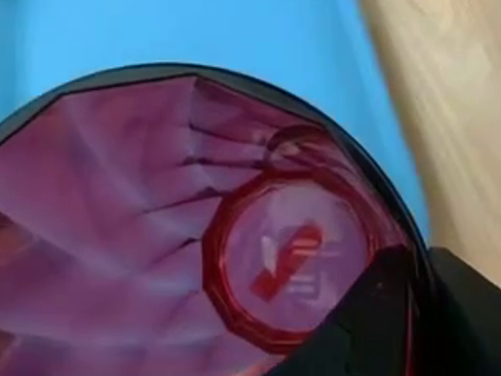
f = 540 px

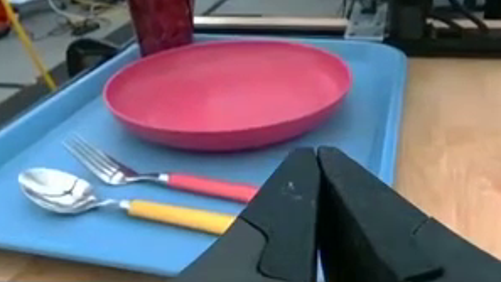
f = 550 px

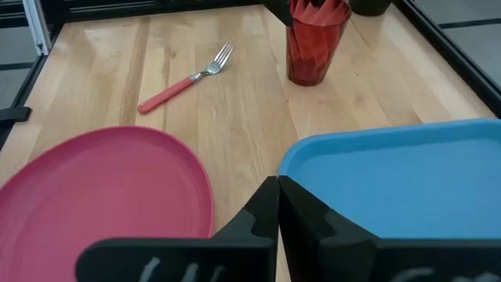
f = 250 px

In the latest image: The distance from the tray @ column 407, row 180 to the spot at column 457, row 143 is 10.2 cm.
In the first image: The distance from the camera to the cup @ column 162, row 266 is 14.9 cm.
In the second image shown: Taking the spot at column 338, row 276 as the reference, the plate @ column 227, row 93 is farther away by 51.6 cm.
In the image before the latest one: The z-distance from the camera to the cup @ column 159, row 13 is 64.9 cm.
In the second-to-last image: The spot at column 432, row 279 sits 6.0 cm from the camera.
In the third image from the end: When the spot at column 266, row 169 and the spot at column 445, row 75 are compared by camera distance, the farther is the spot at column 445, row 75.
